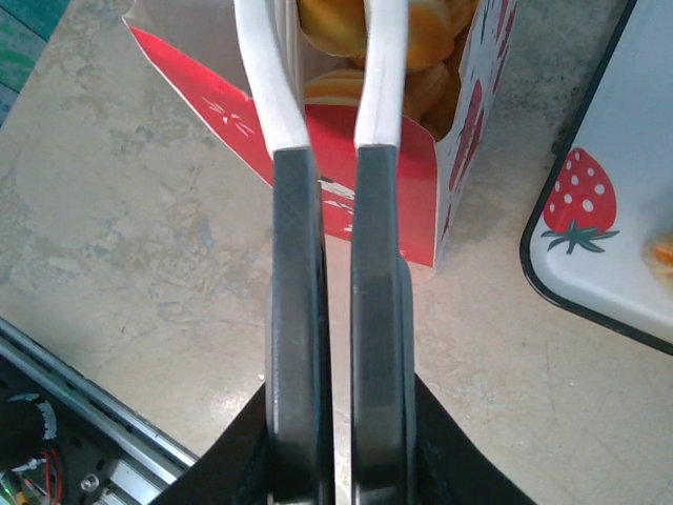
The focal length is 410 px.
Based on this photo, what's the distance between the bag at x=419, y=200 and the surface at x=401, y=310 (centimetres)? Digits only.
12.2

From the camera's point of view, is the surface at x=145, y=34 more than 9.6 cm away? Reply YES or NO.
YES.

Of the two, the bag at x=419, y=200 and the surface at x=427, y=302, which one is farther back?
surface at x=427, y=302

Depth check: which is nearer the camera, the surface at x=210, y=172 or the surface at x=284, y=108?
surface at x=284, y=108

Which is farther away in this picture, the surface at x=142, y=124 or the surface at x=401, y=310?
surface at x=142, y=124

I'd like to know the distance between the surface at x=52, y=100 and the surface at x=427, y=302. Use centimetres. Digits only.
49.1

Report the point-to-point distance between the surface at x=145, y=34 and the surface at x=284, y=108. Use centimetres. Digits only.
7.5

